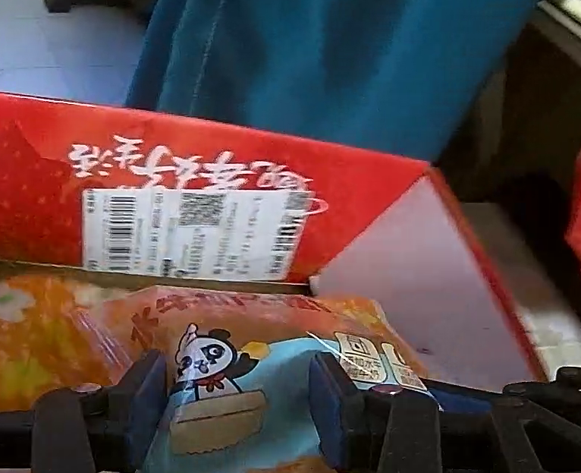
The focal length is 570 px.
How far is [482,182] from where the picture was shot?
837mm

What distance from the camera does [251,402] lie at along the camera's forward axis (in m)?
0.134

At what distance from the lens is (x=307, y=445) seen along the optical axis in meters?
0.136

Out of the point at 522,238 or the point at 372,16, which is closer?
the point at 372,16

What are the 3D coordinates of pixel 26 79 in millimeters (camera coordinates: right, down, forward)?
(-665, -402, 1296)

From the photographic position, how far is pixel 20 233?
0.942 feet

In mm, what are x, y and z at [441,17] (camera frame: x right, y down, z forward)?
(118, -166, 401)

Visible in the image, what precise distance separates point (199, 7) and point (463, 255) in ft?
0.794

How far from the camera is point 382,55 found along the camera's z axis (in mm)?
432

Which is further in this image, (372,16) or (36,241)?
(372,16)

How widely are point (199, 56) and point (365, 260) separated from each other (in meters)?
0.194

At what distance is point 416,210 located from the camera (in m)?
0.339

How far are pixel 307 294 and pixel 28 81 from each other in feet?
3.964

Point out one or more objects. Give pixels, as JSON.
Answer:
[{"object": "orange flowered soft packet", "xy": [42, 348]}]

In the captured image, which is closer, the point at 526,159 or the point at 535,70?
the point at 535,70

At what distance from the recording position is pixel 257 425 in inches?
5.27

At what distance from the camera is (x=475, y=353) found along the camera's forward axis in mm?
280

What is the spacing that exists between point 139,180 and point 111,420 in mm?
209
